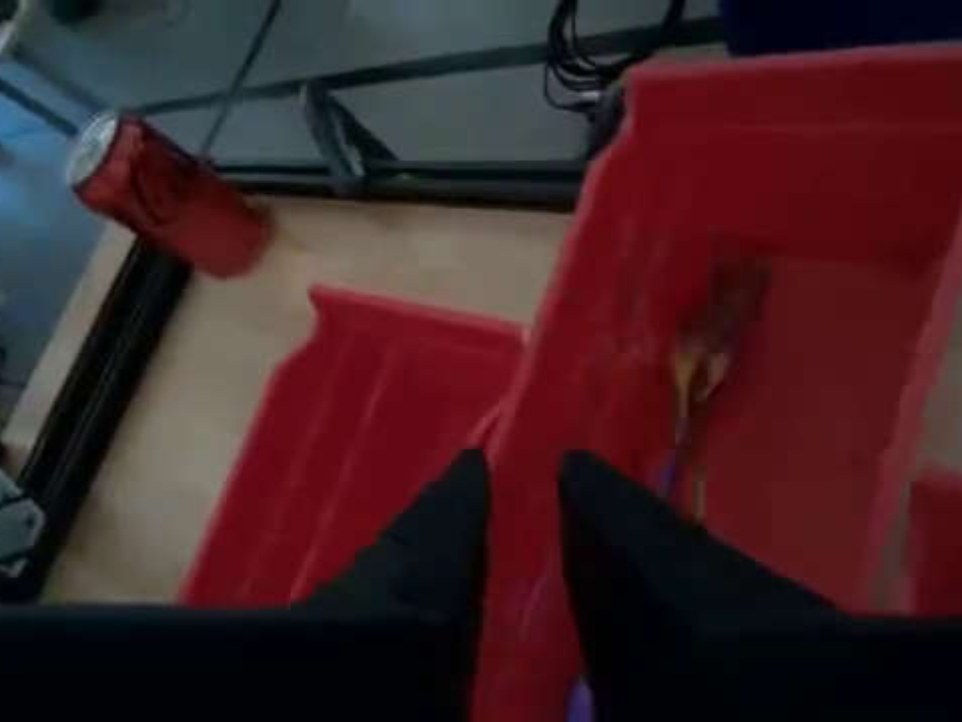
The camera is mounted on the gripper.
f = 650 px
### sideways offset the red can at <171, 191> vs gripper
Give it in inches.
left by 7.4 inches

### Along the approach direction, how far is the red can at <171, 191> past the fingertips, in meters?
0.322 meters

